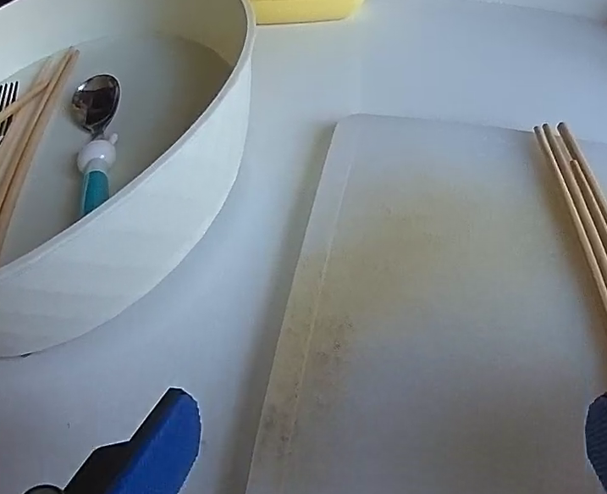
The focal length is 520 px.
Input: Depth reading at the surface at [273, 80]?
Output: ~0.350 m
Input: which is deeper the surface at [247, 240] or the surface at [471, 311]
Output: the surface at [247, 240]
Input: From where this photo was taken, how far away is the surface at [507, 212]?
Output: ~0.247 m
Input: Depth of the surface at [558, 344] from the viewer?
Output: ~0.201 m
